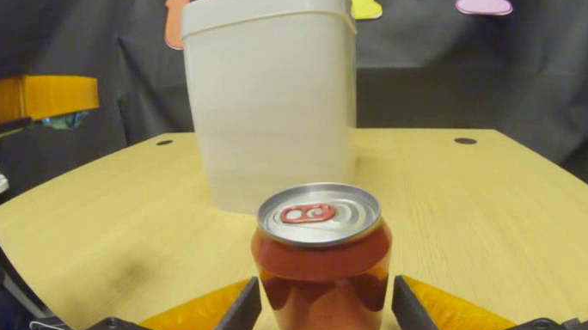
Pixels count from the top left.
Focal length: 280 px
camera to the point at (377, 67) distance pls
Measure in m. Return JSON.
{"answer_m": 0.694}
camera to the bin at (271, 93) distance pls
Measure in m. Return JSON.
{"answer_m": 0.276}
camera to the point at (101, 123) distance pls
Measure in m. Return JSON.
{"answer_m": 0.998}
camera to the red pop can at (321, 269) distance pls
Measure in m. Return JSON.
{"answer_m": 0.101}
camera to the point at (415, 231) distance pls
Measure in m. Return JSON.
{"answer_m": 0.262}
camera to the point at (113, 268) distance pls
Measure in m. Return JSON.
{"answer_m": 0.234}
If I'm looking through this camera, how far away is the point at (235, 210) in m? Return JSON.
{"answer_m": 0.350}
